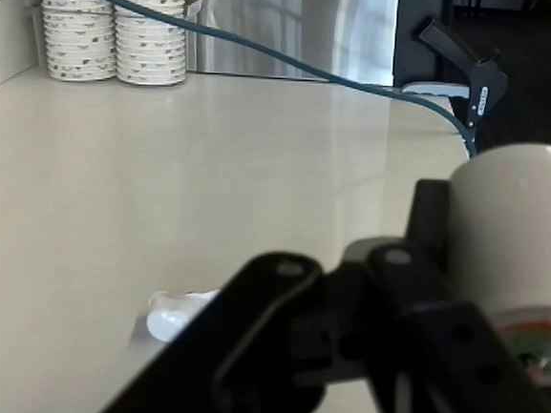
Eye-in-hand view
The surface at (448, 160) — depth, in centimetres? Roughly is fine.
Maybe 76cm.
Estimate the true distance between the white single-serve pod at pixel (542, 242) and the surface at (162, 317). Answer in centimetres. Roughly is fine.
Around 35cm.
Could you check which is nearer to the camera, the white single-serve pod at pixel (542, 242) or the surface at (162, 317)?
The white single-serve pod at pixel (542, 242).
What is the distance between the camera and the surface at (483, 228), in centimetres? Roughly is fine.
About 14cm from the camera.
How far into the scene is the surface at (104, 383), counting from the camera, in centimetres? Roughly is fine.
43cm from the camera.
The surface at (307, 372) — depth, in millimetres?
120mm.
